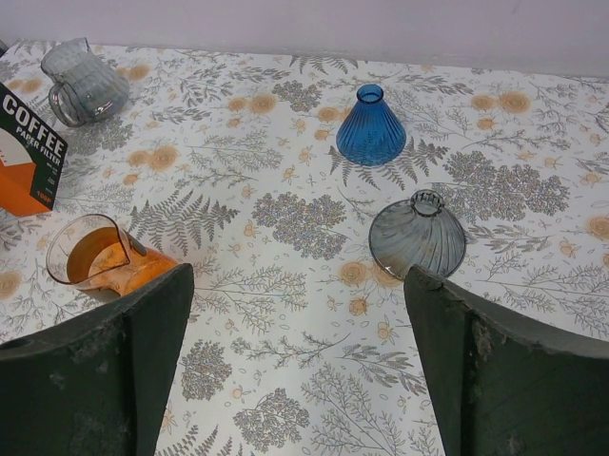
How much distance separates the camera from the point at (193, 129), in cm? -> 57.1 cm.
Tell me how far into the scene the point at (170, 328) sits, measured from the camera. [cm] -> 12.4 cm.
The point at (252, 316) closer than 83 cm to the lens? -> Yes.
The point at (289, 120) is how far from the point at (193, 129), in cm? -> 15.0 cm.
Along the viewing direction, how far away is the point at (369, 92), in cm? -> 44.4 cm.
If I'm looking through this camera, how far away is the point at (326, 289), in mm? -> 422 mm.
